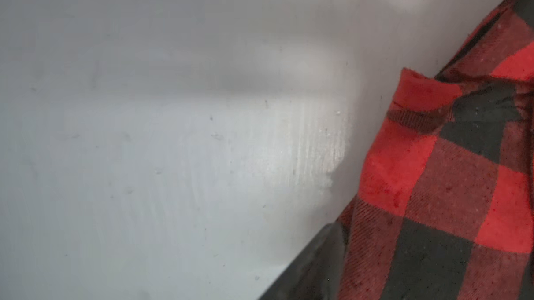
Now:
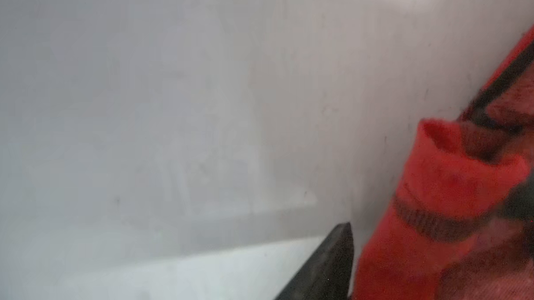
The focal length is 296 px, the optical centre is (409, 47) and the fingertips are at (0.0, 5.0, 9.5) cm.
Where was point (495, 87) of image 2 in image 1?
[450, 62]
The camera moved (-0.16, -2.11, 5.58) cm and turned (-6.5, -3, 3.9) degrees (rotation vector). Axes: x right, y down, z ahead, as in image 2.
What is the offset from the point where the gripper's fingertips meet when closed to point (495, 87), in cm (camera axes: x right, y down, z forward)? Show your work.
Same point in image 1: (450, 62)
Lens distortion: small
With the camera's turn undone = (450, 62) rotated by (6.5, 3, -3.9) degrees = (466, 25)
Disparity in y = 25 − 87 = -62 px
Pixels from centre = 25 − 47 = -22 px
Depth = (focal length × move down − pixels from centre × move ahead) / disparity = (296 × (-2.11) − (-22) × 5.58) / (-62) = (-624.56 − (-122.76)) / (-62) = -501.8 / (-62) = 8.1 cm
Right of the camera = (x − centre x) × depth / focal length = (495 − 409) × 8.1 / 296 = 2.4 cm
Down from the camera = (y − centre y) × depth / focal length = (87 − 47) × 8.1 / 296 = 1.1 cm
From the fingertips = (right, down, depth) − fingertips = (2.4, 1.1, 8.1) − (0.0, 5.0, 9.5) = (2.4, -3.9, -1.4) cm
Between the fingers? no
